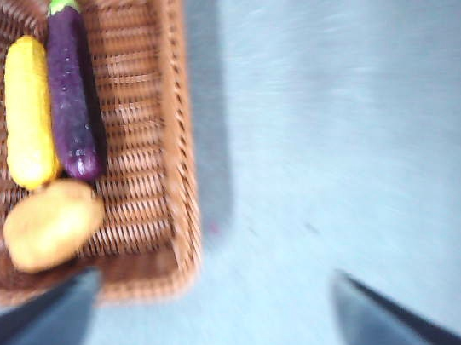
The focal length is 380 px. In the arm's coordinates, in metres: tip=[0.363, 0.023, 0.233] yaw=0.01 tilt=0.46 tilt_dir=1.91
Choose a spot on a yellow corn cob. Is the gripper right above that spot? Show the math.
Yellow corn cob: pixel (31, 158)
Going straight down, the gripper lands at: (257, 247)
Offset right in the picture ≈ -0.180 m
Offset up in the picture ≈ 0.073 m
Picture right, in the arm's axes = (cos(yaw), sin(yaw)) = (cos(0.01), sin(0.01)) = (1.000, 0.010)
Picture up, in the arm's axes = (-sin(yaw), cos(yaw)) = (-0.010, 1.000)
Move = offset right × picture right + offset up × picture up = -0.180 × (1.000, 0.010) + 0.073 × (-0.010, 1.000) = (-0.181, 0.071) m
Target = tip + move = (0.363, 0.023) + (-0.181, 0.071) = (0.182, 0.094) m
Distance to move = √((-0.181)² + 0.071²) = 0.194 m
Lined up (within 0.02 m)? 0.194 ≥ 0.02, so no
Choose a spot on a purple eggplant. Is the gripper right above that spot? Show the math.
Purple eggplant: pixel (77, 123)
Going straight down, the gripper lands at: (257, 247)
Offset right in the picture ≈ -0.145 m
Offset up in the picture ≈ 0.101 m
Picture right, in the arm's axes = (cos(yaw), sin(yaw)) = (cos(0.01), sin(0.01)) = (1.000, 0.010)
Picture up, in the arm's axes = (-sin(yaw), cos(yaw)) = (-0.010, 1.000)
Move = offset right × picture right + offset up × picture up = -0.145 × (1.000, 0.010) + 0.101 × (-0.010, 1.000) = (-0.146, 0.100) m
Target = tip + move = (0.363, 0.023) + (-0.146, 0.100) = (0.217, 0.123) m
Distance to move = √((-0.146)² + 0.100²) = 0.177 m
Lined up (within 0.02 m)? 0.177 ≥ 0.02, so no
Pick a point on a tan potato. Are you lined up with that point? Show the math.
Tan potato: pixel (48, 226)
Going straight down, the gripper lands at: (257, 247)
Offset right in the picture ≈ -0.158 m
Offset up in the picture ≈ 0.018 m
Picture right, in the arm's axes = (cos(yaw), sin(yaw)) = (cos(0.01), sin(0.01)) = (1.000, 0.010)
Picture up, in the arm's axes = (-sin(yaw), cos(yaw)) = (-0.010, 1.000)
Move = offset right × picture right + offset up × picture up = -0.158 × (1.000, 0.010) + 0.018 × (-0.010, 1.000) = (-0.158, 0.016) m
Target = tip + move = (0.363, 0.023) + (-0.158, 0.016) = (0.205, 0.039) m
Distance to move = √((-0.158)² + 0.016²) = 0.159 m
Lined up (within 0.02 m)? 0.159 ≥ 0.02, so no
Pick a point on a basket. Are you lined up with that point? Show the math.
Basket: pixel (145, 246)
Going straight down, the gripper lands at: (257, 247)
Offset right in the picture ≈ -0.101 m
Offset up in the picture ≈ 0.000 m
Picture right, in the arm's axes = (cos(yaw), sin(yaw)) = (cos(0.01), sin(0.01)) = (1.000, 0.010)
Picture up, in the arm's axes = (-sin(yaw), cos(yaw)) = (-0.010, 1.000)
Move = offset right × picture right + offset up × picture up = -0.101 × (1.000, 0.010) + 0.000 × (-0.010, 1.000) = (-0.101, -0.001) m
Target = tip + move = (0.363, 0.023) + (-0.101, -0.001) = (0.262, 0.022) m
Distance to move = √((-0.101)² + (-0.001)²) = 0.101 m
Lined up (within 0.02 m)? 0.101 ≥ 0.02, so no
